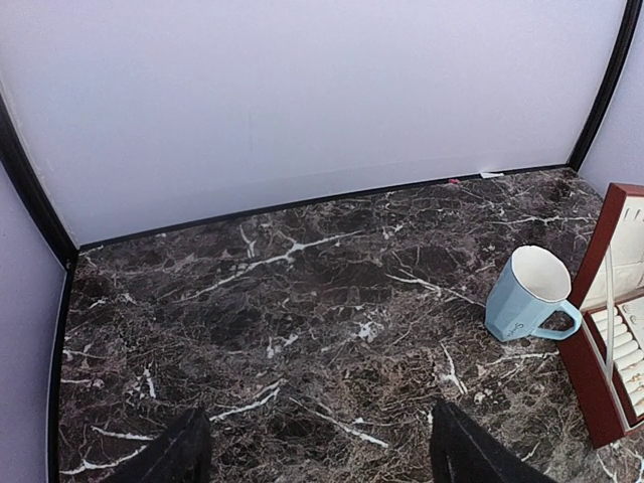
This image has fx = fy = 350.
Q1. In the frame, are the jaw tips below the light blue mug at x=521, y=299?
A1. yes

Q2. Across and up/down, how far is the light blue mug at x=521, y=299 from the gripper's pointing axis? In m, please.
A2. right 0.219 and down 0.098

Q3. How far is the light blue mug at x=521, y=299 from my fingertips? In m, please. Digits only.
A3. 0.317

